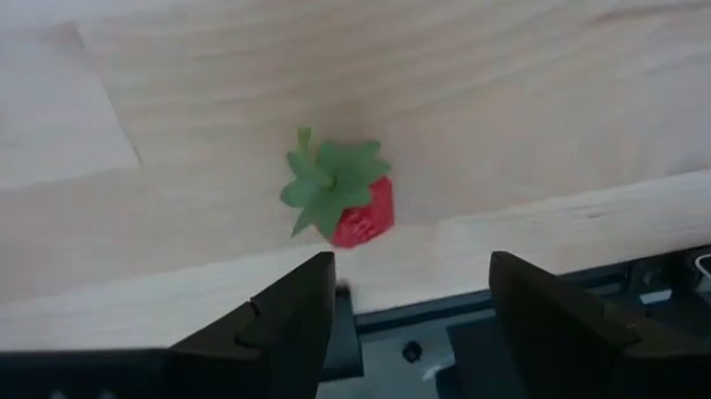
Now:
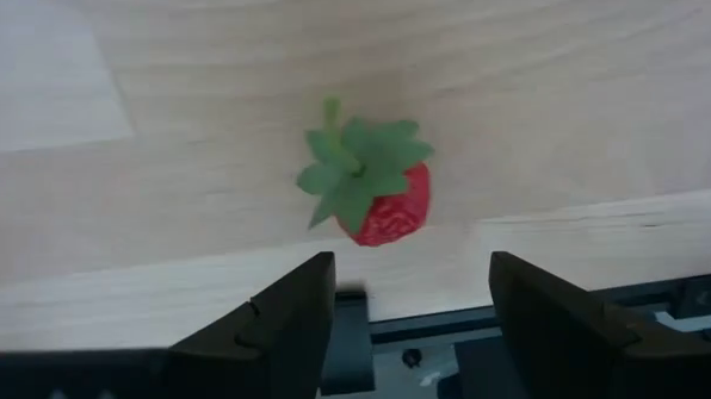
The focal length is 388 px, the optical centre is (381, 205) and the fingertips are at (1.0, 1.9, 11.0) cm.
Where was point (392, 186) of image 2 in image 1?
[359, 197]
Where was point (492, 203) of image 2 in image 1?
[453, 204]
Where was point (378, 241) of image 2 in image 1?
[351, 243]
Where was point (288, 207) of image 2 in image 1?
[272, 219]
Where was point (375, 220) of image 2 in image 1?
[346, 227]
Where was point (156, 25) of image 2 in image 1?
[155, 72]
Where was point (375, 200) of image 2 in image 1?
[344, 211]
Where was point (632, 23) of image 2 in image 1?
[556, 48]
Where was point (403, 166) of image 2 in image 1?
[368, 180]
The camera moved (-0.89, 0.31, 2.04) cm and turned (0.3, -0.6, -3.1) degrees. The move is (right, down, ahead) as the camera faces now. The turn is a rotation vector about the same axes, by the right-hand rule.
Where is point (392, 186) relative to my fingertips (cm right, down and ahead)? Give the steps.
Match in image 1: (359, 197)
Lens distortion: small
Without the rotation = (359, 197) rotated by (-0.3, 0.6, 3.1) degrees = (363, 198)
Disparity in x = 363 - 392 = -29 px
Pixels from centre = 363 - 381 = -18 px
Depth = (focal length × move right - pixels from centre × move ahead) / disparity = (388 × (-0.89) - (-18) × 2.04) / (-29) = (-345.32 - (-36.72)) / (-29) = -308.6 / (-29) = 10.6 cm
Right of the camera = (x - centre x) × depth / focal length = (392 - 381) × 10.6 / 388 = 0.3 cm
Down from the camera = (y - centre y) × depth / focal length = (186 - 205) × 10.6 / 388 = -0.5 cm
From the fingertips = (right, down, depth) - fingertips = (0.3, -0.5, 10.6) - (1.0, 1.9, 11.0) = (-0.7, -2.4, -0.4) cm
If I closed now, would that point be between the fingertips? no
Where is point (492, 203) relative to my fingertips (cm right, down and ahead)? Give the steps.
Match in image 1: (453, 204)
Lens distortion: small
Without the rotation = (453, 204) rotated by (-0.3, 0.6, 3.1) degrees = (457, 210)
Disparity in x = 457 - 492 = -35 px
Pixels from centre = 457 - 381 = 76 px
Depth = (focal length × move right - pixels from centre × move ahead) / disparity = (388 × (-0.89) - 76 × 2.04) / (-35) = (-345.32 - 155.04) / (-35) = -500.36 / (-35) = 14.3 cm
Right of the camera = (x - centre x) × depth / focal length = (492 - 381) × 14.3 / 388 = 4.1 cm
Down from the camera = (y - centre y) × depth / focal length = (203 - 205) × 14.3 / 388 = -0.1 cm
From the fingertips = (right, down, depth) - fingertips = (4.1, -0.1, 14.3) - (1.0, 1.9, 11.0) = (3.1, -2.0, 3.3) cm
If I closed now, would that point be between the fingertips? no
